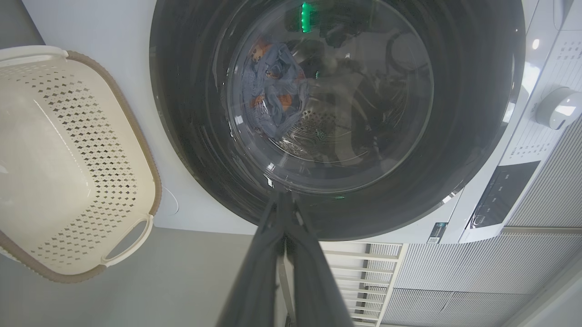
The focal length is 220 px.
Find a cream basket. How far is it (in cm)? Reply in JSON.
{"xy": [82, 186], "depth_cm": 40.2}
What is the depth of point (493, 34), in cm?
22.9
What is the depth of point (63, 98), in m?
0.34
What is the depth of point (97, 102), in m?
0.34
